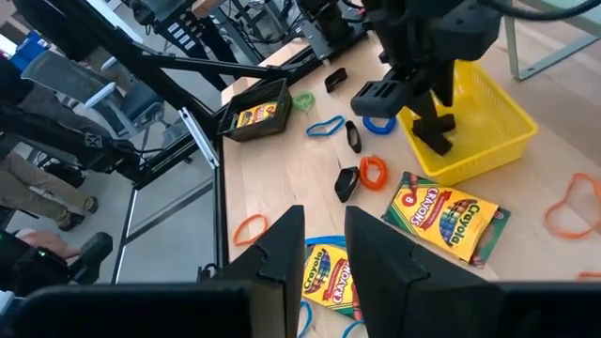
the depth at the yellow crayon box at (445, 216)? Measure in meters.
0.338 m
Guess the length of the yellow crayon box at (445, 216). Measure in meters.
0.100 m
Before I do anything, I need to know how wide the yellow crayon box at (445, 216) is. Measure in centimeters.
6.7 cm
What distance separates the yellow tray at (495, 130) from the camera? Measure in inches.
14.7 in
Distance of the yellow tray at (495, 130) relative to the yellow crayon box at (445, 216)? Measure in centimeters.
13.3 cm
